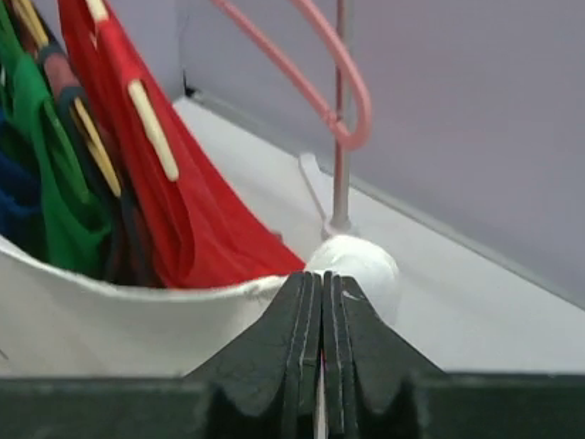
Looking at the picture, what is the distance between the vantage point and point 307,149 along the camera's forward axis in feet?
3.601

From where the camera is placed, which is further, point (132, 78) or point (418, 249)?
point (418, 249)

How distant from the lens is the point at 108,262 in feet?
2.188

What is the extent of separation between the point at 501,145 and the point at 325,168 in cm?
35.8

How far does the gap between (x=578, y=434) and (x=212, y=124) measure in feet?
3.749

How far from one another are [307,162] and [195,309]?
0.800 meters

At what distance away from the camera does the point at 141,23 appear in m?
1.060

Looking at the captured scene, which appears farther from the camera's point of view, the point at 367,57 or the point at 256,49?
the point at 256,49

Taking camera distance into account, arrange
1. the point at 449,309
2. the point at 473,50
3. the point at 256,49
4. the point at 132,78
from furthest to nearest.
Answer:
the point at 256,49 > the point at 449,309 > the point at 473,50 > the point at 132,78

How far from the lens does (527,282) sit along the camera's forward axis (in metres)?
0.884

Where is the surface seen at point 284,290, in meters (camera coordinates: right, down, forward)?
(-0.001, 0.015, 0.119)

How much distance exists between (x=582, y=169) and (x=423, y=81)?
10.46 inches

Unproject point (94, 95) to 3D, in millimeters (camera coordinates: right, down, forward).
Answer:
(-198, -124, 566)

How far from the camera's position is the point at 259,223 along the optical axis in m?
0.866

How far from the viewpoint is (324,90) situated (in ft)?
3.271

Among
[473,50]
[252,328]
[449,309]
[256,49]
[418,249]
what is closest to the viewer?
[252,328]

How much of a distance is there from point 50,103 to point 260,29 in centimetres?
54.7

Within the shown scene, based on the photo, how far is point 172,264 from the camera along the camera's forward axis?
67.6cm

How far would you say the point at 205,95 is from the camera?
47.71 inches

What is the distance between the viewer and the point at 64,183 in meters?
0.601

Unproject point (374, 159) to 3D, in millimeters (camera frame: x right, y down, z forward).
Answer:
(149, -109, 1010)

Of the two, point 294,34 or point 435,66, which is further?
point 294,34
